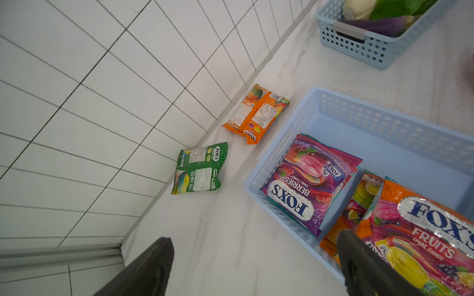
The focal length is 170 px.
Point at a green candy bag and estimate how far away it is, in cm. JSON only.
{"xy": [200, 163], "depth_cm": 47.5}
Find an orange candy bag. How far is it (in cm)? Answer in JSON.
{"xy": [262, 105], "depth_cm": 45.5}
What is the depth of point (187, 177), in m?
0.48
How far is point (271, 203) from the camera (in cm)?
33.9
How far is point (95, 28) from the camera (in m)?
0.29
